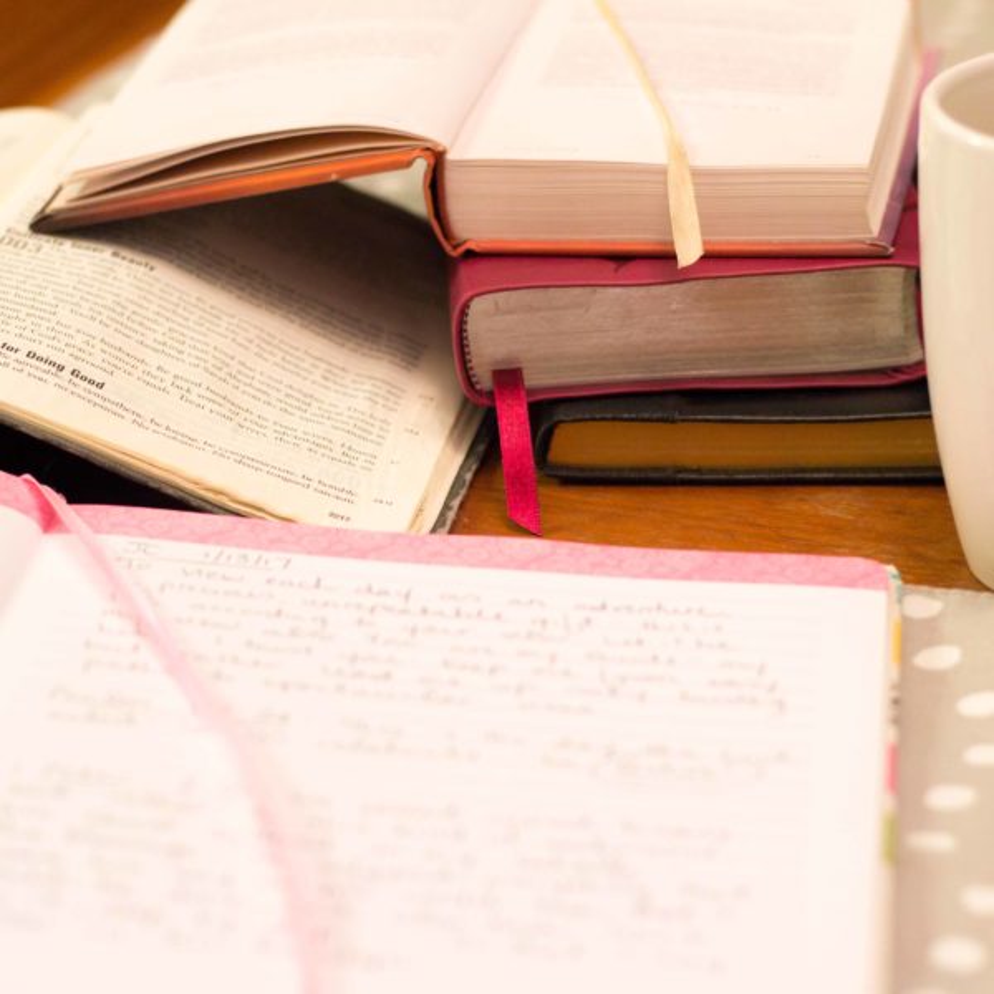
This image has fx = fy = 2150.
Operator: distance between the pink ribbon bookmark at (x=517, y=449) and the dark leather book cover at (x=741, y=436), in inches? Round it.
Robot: My estimate is 3 inches.
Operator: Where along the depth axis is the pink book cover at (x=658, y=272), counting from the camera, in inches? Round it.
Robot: 25 inches.
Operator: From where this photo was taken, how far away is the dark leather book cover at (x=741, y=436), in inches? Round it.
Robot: 26 inches.
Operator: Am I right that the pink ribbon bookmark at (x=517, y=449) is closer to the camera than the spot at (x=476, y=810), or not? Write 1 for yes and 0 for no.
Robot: 0
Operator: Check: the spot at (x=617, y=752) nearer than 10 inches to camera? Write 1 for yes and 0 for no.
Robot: 0
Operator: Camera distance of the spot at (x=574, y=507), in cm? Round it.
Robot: Somewhere near 66 centimetres.
